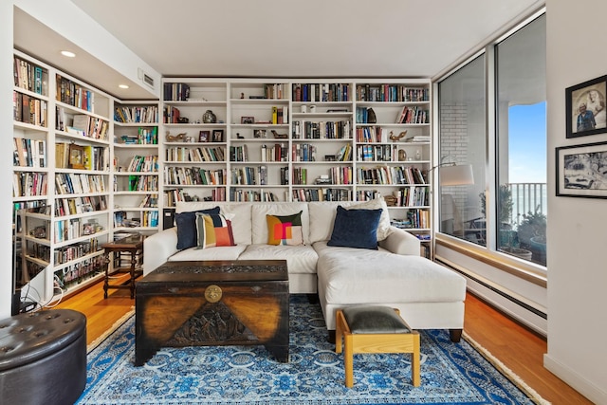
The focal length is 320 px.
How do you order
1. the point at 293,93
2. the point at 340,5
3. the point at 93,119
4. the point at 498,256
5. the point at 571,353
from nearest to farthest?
the point at 571,353 < the point at 340,5 < the point at 498,256 < the point at 93,119 < the point at 293,93

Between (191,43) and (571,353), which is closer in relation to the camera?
(571,353)

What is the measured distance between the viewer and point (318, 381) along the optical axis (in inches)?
72.4

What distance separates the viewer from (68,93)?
3350 mm

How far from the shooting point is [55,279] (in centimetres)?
320

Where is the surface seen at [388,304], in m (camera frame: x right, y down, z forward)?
(0.58, 0.71, 2.23)

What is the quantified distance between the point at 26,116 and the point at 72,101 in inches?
25.6

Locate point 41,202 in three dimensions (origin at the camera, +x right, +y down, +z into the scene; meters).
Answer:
(-2.45, 0.00, 3.02)

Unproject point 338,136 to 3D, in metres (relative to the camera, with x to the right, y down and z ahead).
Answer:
(0.48, -0.91, 4.47)

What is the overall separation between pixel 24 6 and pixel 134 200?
2687 mm

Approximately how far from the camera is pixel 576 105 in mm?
1771

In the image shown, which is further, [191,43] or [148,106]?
[148,106]

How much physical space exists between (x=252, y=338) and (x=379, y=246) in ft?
6.12

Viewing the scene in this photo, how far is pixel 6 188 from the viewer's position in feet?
6.70

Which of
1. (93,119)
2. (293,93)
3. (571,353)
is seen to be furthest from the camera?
(293,93)

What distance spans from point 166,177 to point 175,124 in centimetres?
72

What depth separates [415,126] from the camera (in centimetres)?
461

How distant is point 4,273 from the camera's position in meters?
2.06

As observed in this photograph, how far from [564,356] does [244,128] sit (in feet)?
13.2

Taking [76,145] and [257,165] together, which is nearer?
[76,145]

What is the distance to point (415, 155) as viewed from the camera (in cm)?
471

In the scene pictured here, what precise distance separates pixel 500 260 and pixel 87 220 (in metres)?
4.49

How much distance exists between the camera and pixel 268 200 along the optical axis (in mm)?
4535
